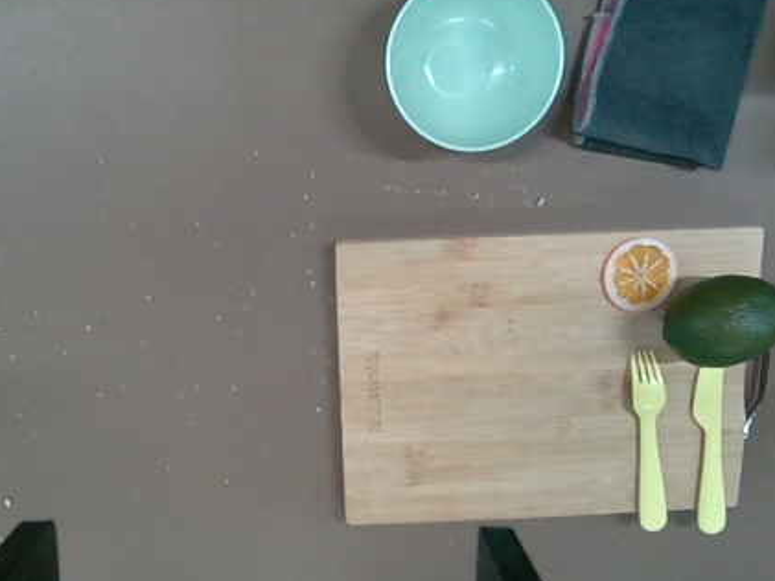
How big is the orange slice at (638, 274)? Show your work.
Actual size ≈ 5.6 cm
Endpoints: (602, 274), (676, 274)
Size in pixels = 676 − 602 = 74 px
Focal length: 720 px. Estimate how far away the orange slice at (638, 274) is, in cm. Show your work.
Depth = focal length × actual size ÷ size in pixels = 720 × 5.6 ÷ 74 = 54.5 cm
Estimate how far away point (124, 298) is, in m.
0.562
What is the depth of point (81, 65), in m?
0.524
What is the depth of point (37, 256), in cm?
55.4
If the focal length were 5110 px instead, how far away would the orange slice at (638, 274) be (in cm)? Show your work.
Depth = focal length × actual size ÷ size in pixels = 5110 × 5.6 ÷ 74 = 386.7 cm
